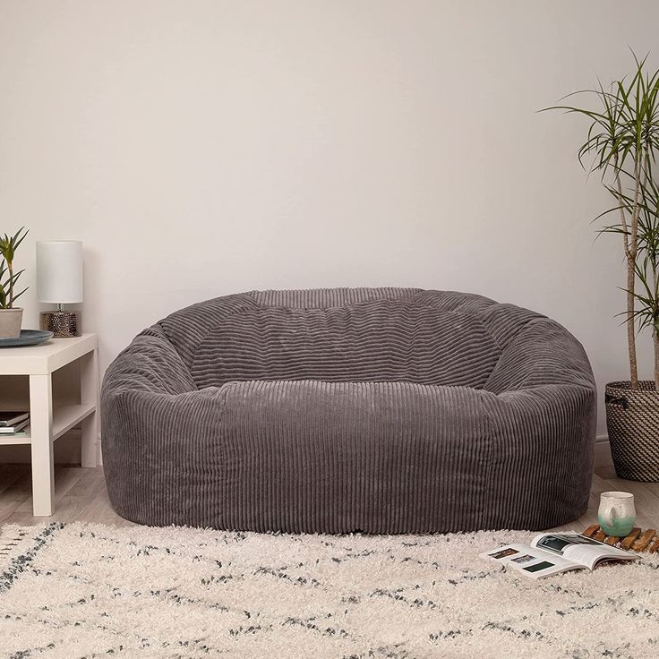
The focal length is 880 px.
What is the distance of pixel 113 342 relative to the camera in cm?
396

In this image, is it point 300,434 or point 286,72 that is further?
point 286,72

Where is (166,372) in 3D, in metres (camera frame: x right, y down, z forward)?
(-0.60, 0.16, 3.23)

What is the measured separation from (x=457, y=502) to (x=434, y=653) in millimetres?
916

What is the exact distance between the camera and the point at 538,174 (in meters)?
4.09

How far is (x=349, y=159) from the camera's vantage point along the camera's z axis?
400cm

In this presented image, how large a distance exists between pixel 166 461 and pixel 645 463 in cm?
200

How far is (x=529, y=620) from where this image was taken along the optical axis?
2082mm

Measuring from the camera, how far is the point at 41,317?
3.69 meters

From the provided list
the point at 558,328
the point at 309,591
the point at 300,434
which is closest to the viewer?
the point at 309,591

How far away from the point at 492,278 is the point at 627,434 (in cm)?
93

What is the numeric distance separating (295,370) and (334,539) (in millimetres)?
958

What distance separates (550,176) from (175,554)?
2529mm

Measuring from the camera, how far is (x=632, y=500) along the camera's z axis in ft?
8.91

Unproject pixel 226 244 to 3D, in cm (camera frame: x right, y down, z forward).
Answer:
(-46, -38, 397)

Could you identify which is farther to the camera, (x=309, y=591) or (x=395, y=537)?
(x=395, y=537)

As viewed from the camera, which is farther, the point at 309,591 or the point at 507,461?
the point at 507,461

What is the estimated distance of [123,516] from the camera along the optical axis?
3.00 metres

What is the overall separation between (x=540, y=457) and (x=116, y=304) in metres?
2.03

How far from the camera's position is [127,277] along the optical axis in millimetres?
3932

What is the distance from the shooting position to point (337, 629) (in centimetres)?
204

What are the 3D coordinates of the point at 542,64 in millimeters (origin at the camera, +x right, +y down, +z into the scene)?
(972, -1209, 4043)

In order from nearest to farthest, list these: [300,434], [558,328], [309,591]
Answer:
[309,591] → [300,434] → [558,328]
